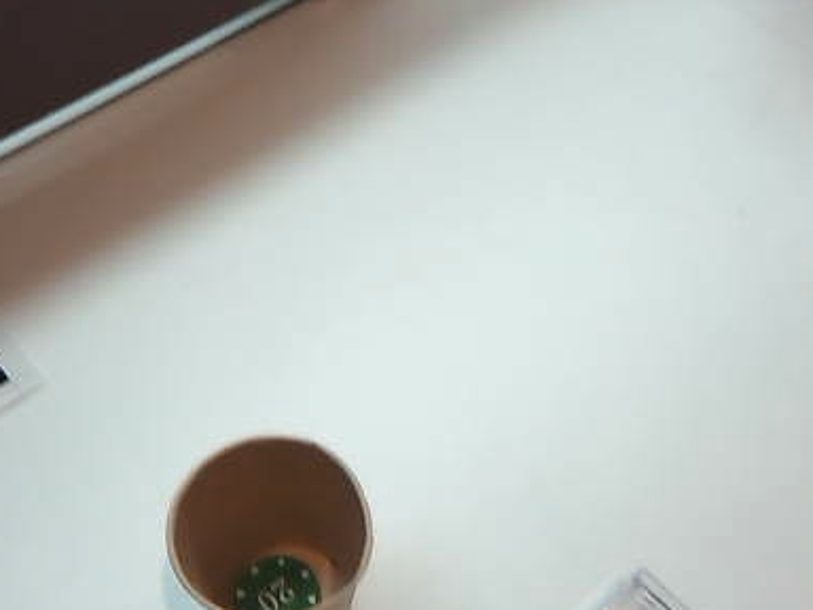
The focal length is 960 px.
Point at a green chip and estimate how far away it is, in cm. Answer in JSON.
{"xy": [278, 587], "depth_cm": 42.3}
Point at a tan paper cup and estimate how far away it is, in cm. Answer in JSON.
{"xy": [272, 494], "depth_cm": 40.0}
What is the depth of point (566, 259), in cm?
53.2
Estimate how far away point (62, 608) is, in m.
0.426
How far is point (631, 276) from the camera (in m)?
0.526
